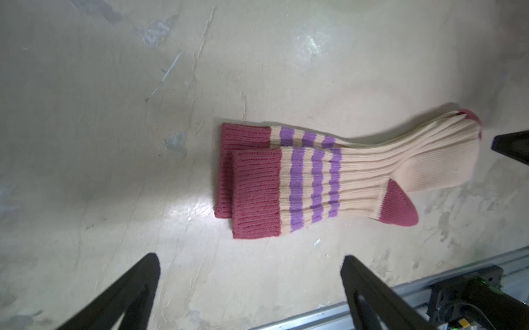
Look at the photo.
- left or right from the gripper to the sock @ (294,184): right
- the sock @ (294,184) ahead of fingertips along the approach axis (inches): 3
